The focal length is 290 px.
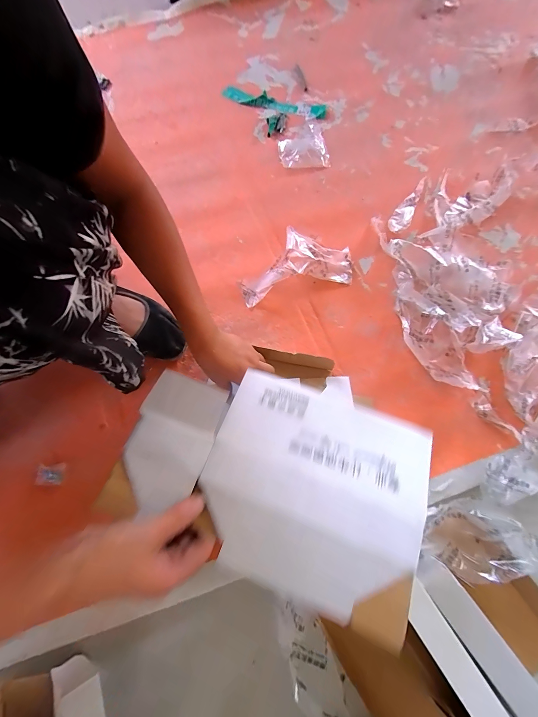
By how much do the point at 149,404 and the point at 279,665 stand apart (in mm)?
436

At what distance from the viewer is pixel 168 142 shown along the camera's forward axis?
68.4cm

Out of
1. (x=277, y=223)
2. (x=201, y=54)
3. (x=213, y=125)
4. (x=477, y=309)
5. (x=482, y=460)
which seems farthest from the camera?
(x=201, y=54)

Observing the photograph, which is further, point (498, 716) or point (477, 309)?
point (477, 309)

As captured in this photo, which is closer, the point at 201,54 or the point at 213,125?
the point at 213,125

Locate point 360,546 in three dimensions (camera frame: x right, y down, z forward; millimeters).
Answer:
(83, 171, 267)

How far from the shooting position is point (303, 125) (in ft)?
2.27

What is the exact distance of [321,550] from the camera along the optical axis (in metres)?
0.27

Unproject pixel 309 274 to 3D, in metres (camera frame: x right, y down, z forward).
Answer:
(0.077, -0.160, 0.564)

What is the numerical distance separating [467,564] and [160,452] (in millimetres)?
478

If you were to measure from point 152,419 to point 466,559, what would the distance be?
0.50 m

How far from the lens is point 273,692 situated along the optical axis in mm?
413

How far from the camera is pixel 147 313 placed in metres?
0.53

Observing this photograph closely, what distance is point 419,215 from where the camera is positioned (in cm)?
64.0

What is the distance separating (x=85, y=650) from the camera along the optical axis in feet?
1.35

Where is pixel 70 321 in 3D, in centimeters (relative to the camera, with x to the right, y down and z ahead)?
(-12.6, -2.4, 18.7)

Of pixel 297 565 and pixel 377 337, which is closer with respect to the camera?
pixel 297 565

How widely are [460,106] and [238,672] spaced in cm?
124.5

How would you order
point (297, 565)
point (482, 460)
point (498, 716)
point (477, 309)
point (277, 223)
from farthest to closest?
point (277, 223)
point (477, 309)
point (482, 460)
point (498, 716)
point (297, 565)

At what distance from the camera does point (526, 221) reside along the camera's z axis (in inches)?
24.88

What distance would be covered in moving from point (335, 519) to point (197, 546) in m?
0.13

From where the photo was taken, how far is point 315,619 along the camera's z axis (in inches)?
16.74

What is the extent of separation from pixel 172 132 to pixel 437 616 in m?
1.00
